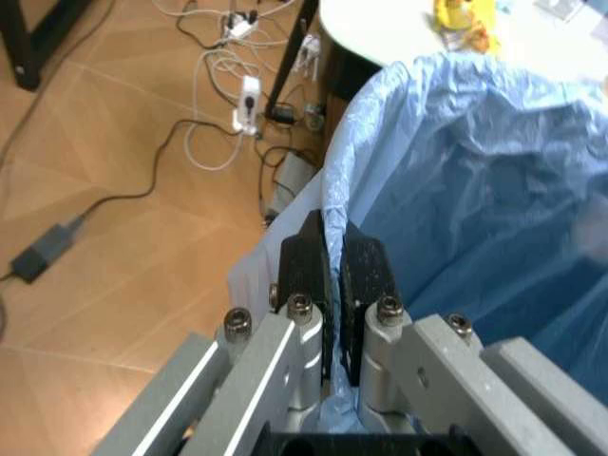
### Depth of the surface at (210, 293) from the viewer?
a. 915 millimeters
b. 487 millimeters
a

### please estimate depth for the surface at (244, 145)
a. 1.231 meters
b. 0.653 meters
a

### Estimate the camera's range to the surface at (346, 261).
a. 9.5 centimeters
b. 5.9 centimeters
a

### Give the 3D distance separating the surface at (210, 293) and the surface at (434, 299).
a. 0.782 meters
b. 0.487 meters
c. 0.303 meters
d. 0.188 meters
a

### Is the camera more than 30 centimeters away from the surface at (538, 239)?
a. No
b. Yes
a

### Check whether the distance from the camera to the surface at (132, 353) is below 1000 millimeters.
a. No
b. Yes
b

